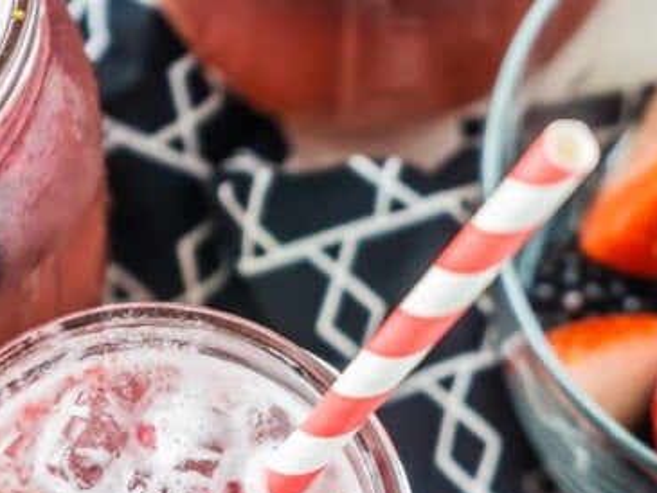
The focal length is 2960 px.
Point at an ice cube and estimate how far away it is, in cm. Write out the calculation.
Location: (89, 439)
Opposite edges: (76, 486), (103, 391)
Size in the image = √((103 − 76)² + (486 − 391)²) = 99 px
Real size ≈ 1.4 cm
Depth = focal length × real size ÷ size in the image = 2960 × 1.4 ÷ 99 = 41.9 cm
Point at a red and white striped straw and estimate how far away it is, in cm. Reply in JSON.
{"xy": [438, 301], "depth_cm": 37.5}
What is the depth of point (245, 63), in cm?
52.1
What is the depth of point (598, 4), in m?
0.528
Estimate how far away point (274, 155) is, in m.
0.543
